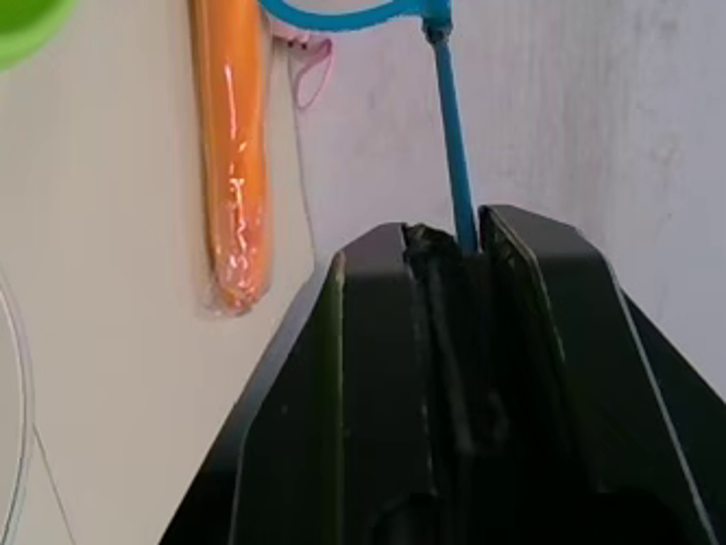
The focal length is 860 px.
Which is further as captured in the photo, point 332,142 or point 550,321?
point 332,142

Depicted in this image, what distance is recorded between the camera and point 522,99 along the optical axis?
709mm

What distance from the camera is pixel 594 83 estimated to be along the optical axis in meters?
0.695

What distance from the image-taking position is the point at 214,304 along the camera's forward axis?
56.0 centimetres

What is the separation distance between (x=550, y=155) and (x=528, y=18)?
0.115 m

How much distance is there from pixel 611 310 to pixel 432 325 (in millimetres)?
15

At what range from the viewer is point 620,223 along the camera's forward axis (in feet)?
2.398

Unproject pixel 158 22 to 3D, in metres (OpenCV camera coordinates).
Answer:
(-0.110, -0.133, 0.457)

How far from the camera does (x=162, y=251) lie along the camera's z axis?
474mm

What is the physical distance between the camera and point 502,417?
0.214 feet

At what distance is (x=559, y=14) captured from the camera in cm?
68.0

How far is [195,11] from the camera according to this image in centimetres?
50.0

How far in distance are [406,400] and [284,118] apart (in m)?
0.681

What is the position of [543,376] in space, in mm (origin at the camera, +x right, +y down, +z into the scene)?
(14, 8, 64)

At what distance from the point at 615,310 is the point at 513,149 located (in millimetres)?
674

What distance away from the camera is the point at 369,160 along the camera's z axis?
0.765 meters

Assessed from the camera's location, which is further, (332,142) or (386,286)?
(332,142)

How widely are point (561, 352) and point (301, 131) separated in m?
0.704

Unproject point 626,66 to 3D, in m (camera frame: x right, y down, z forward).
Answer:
(0.213, -0.166, 0.684)

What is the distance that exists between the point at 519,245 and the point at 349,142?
694 mm
